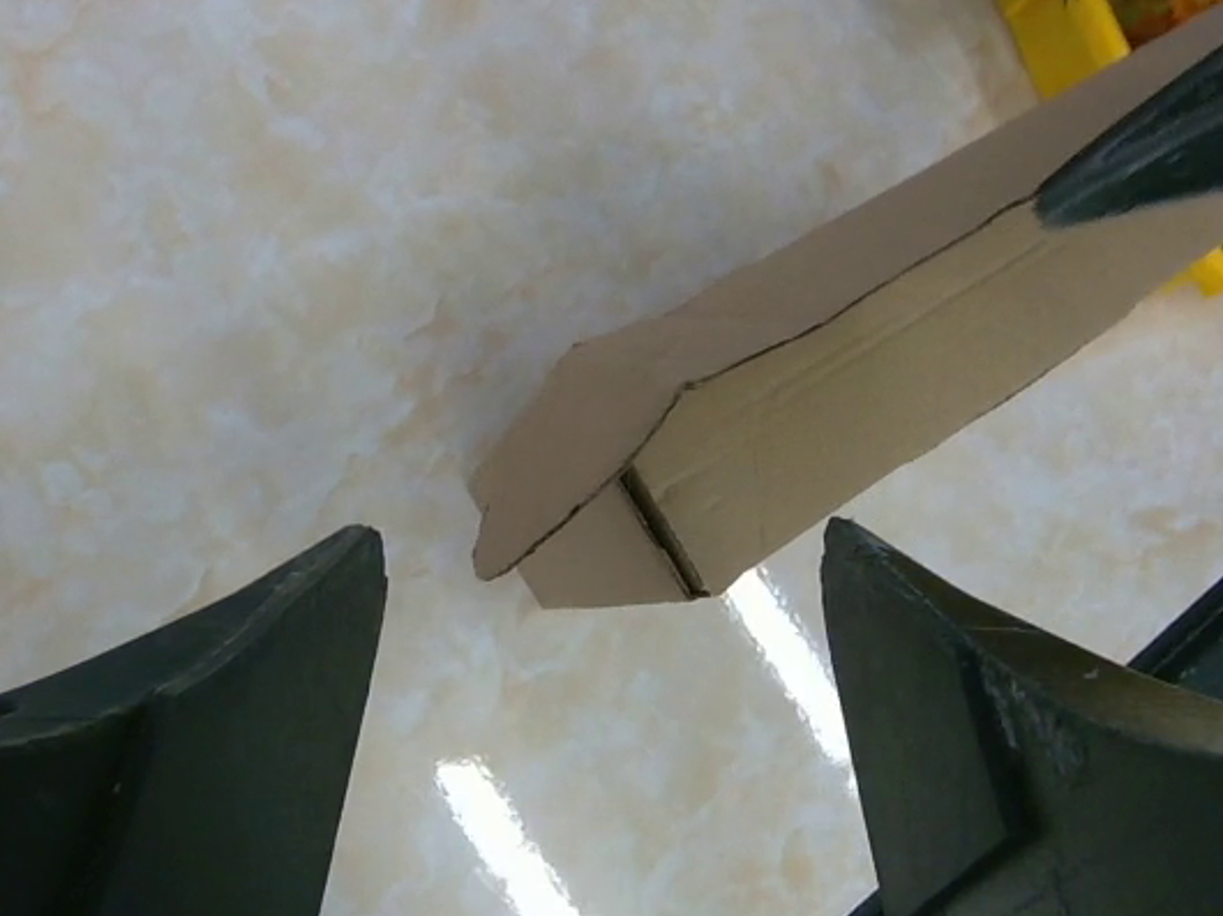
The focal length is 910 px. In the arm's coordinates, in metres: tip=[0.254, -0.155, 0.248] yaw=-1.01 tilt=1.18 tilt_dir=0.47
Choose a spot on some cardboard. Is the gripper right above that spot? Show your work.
Cardboard: at (698, 434)
Going straight down, the gripper lands at: (484, 644)
Offset right in the image ≈ 0.030 m
Offset up in the image ≈ 0.033 m
Image right, in the arm's axes = (cos(yaw), sin(yaw)) = (cos(-1.01), sin(-1.01)) = (0.532, -0.847)
Image up, in the arm's axes = (-sin(yaw), cos(yaw)) = (0.847, 0.532)
Move = offset right × image right + offset up × image up = 0.030 × (0.532, -0.847) + 0.033 × (0.847, 0.532) = (0.044, -0.008) m
Goal = tip + move = (0.254, -0.155) + (0.044, -0.008) = (0.298, -0.163) m
Distance to move = √(0.044² + (-0.008)²) = 0.045 m
Lined up (within 0.02 m)? 0.045 ≥ 0.02, so no
